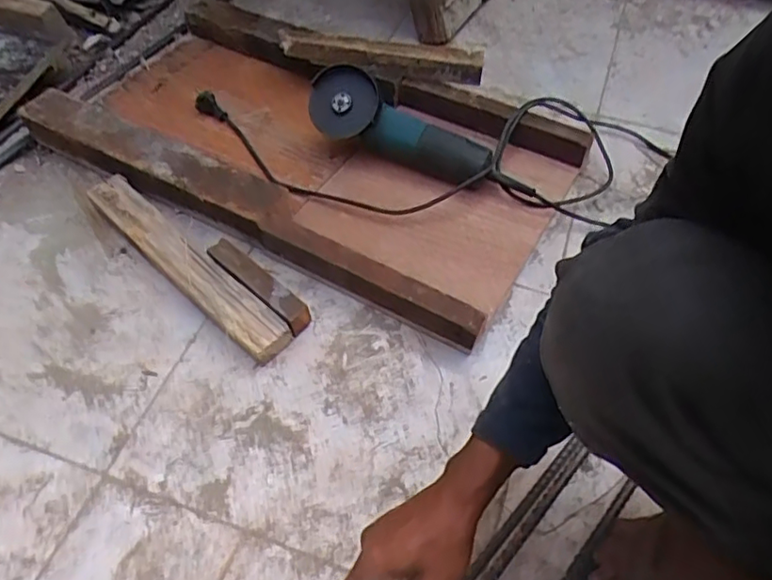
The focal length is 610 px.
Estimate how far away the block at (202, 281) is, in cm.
78.3
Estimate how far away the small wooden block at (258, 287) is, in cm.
75.8
